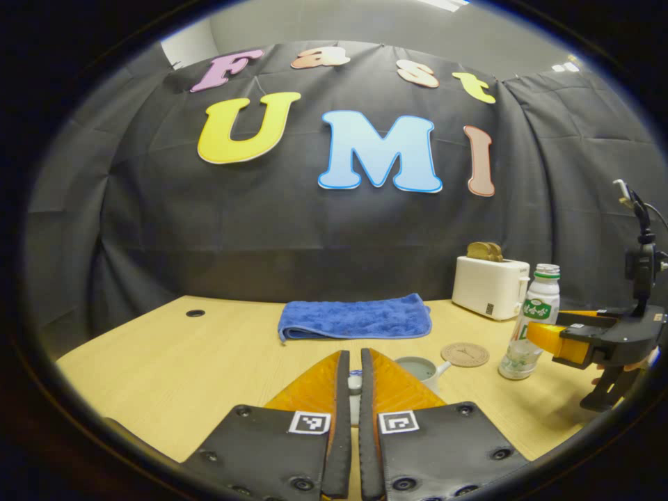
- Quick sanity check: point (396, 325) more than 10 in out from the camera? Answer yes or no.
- yes
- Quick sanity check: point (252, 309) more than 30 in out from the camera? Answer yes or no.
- no
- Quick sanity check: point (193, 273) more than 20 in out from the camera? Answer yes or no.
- yes
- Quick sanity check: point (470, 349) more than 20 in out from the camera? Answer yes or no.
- no
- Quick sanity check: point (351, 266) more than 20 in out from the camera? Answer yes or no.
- yes
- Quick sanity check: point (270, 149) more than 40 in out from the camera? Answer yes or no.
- no
